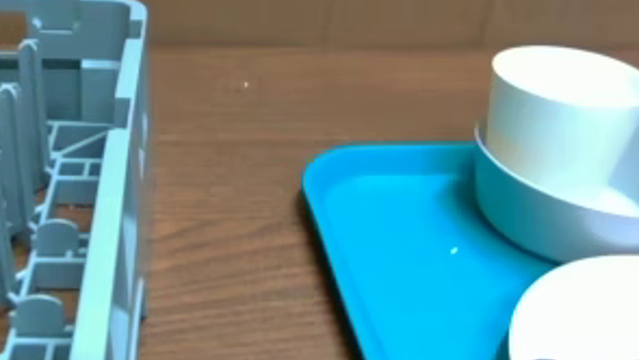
The range from the camera to pixel [436, 224] is 16.8 inches.
In camera coordinates, pixel [154, 280] has a depth of 14.1 inches.
Pixel [386, 191] is at a depth of 17.6 inches.
The distance from pixel [436, 224] to pixel [386, 191] is 1.5 inches.
The depth of pixel [243, 204] is 16.6 inches.
Taking depth into account, pixel [633, 274] and pixel [154, 280] are 9.1 inches apart.
Going straight from pixel [390, 103] to pixel [243, 204] covers 7.3 inches.
